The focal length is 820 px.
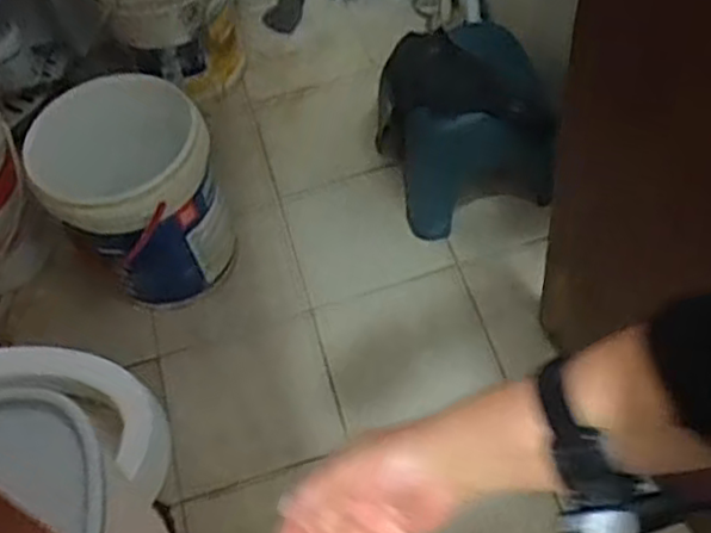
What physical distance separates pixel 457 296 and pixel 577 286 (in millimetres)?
300

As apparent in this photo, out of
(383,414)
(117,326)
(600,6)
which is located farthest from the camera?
(117,326)

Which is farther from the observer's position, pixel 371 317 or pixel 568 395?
pixel 371 317

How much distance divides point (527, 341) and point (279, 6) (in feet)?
4.066

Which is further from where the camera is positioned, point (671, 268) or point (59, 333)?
point (59, 333)

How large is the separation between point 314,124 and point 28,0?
28.69 inches

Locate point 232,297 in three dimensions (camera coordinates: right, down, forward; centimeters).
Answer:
(-24.2, 6.2, 164.7)

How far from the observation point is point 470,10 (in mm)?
2109

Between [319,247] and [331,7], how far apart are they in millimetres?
717

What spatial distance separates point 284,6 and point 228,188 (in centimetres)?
78.4

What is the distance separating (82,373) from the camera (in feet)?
3.758

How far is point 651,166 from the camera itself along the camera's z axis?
3.619 ft

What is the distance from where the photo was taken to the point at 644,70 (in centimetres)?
96.0

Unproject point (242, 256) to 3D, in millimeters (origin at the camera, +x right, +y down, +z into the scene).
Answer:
(-225, -18, 1682)

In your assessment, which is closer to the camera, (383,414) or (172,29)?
(383,414)

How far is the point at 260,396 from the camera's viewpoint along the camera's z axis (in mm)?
1550

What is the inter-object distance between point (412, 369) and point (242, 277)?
391 mm

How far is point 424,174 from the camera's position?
5.238 ft

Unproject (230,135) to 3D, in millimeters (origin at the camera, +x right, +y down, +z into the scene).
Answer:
(-274, -289, 1868)

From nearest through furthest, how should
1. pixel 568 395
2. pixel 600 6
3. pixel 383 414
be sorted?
pixel 568 395 < pixel 600 6 < pixel 383 414

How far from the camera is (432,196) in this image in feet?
5.331

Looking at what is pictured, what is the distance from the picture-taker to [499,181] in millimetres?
1562

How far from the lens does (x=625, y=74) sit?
0.980 metres
